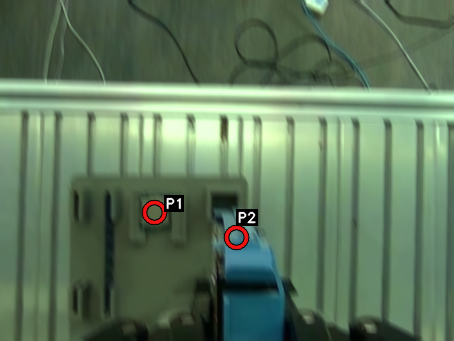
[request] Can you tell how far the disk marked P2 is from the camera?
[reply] 151mm, roughly.
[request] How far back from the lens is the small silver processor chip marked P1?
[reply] Maybe 388mm.
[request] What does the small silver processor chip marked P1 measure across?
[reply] I'd estimate 32mm.
